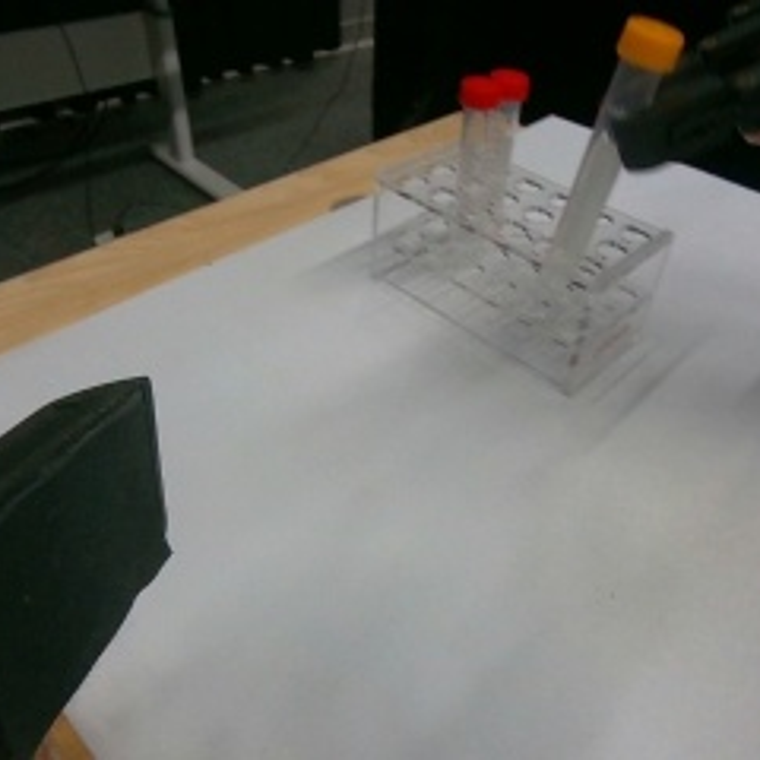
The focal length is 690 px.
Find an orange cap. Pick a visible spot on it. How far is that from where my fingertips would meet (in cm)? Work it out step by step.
Where the fingertips would meet: at (486, 426), depth ≈ 11.4 cm
Orange cap: at (647, 39), depth ≈ 23.9 cm
Ahead = object depth − fingertip depth = 23.9 − 11.4 = 12.5 cm
Right of the fingertips ≈ 6.7 cm
Down from the fingertips ≈ -12.7 cm
Straight-line distance = √(ahead² + right² + down²) = √(12.5² + 6.7² + (-12.7)²) = 19.0 cm
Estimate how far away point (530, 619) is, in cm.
27.6
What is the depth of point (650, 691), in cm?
25.7
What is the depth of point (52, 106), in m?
1.96
